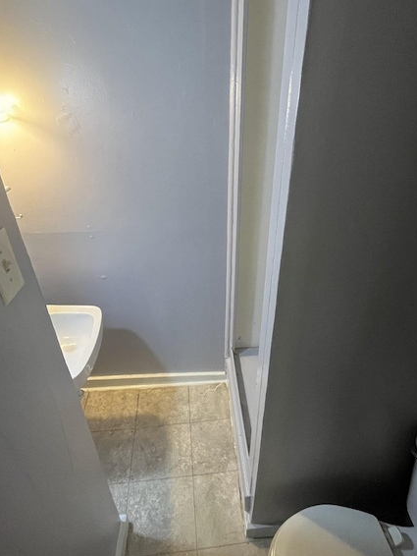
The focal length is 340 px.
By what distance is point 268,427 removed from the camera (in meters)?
0.90

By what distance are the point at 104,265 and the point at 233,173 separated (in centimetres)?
66

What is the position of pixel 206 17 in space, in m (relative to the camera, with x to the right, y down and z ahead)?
(0.00, -0.80, 1.10)

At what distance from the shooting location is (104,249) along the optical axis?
4.76 ft

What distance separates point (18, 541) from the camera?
0.58m

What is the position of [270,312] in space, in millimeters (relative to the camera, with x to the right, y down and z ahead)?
(136, 78, 739)

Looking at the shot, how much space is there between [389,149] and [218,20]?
841 millimetres

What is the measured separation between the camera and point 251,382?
155cm

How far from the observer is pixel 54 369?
77 cm

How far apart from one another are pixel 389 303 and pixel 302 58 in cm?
49

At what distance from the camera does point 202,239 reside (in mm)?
1458

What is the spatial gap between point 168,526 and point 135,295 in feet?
3.06

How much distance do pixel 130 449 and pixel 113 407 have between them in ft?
0.87

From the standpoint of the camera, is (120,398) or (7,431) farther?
(120,398)

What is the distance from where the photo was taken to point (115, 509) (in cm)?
119

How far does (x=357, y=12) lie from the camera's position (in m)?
0.48

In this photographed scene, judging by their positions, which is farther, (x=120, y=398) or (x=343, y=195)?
(x=120, y=398)

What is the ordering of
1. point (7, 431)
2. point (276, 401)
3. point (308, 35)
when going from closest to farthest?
point (308, 35)
point (7, 431)
point (276, 401)

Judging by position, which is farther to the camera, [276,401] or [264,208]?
[264,208]

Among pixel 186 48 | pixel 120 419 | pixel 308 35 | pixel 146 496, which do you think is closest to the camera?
pixel 308 35

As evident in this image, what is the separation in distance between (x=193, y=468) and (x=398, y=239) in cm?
129

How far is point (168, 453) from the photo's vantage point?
1.52 meters

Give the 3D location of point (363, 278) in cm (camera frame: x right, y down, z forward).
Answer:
(31, 0, 68)
